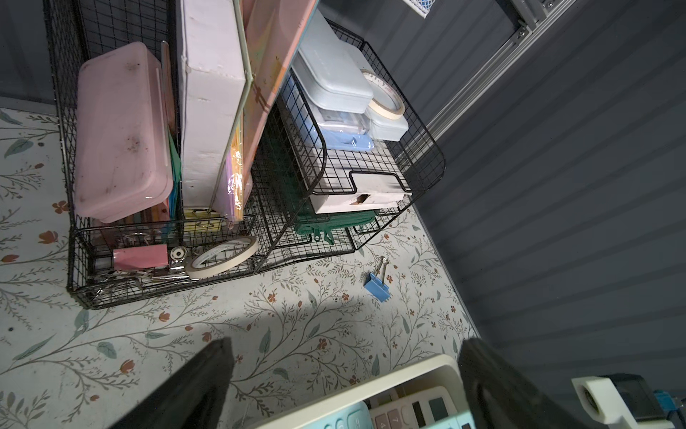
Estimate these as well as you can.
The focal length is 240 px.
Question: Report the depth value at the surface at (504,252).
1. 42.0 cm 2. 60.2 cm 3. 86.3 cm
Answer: 2

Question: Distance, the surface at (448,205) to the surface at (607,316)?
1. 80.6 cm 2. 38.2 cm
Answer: 2

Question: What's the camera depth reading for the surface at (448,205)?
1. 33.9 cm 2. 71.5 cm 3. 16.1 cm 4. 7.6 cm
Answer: 2

